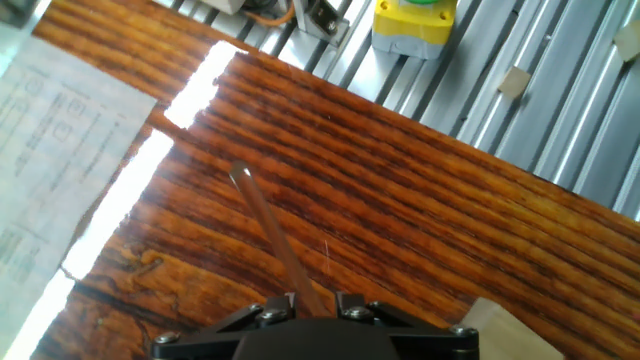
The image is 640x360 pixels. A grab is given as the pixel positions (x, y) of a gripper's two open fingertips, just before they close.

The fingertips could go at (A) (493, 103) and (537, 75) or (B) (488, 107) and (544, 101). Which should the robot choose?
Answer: A

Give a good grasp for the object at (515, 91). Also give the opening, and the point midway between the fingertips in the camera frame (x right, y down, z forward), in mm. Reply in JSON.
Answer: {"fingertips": [[491, 74], [531, 95]], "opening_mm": 42, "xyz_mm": [181, -88, 436]}

